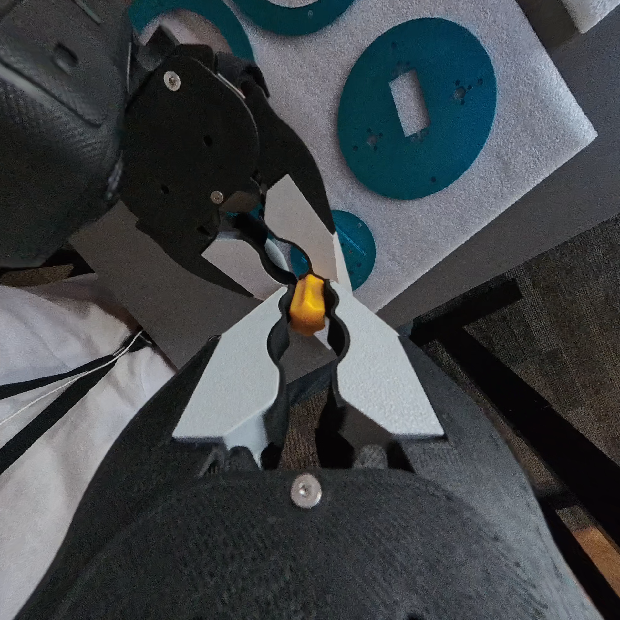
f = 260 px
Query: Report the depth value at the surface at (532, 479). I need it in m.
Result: Close to 1.150 m.
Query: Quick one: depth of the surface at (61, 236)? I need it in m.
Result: Approximately 0.069 m.
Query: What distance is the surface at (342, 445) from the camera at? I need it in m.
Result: The surface at (342, 445) sits about 0.939 m away.
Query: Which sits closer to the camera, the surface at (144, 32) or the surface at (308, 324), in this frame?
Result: That's the surface at (308, 324).
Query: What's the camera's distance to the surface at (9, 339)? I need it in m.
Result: Roughly 0.216 m.
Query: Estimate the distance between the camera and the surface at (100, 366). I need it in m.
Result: Depth: 0.250 m.
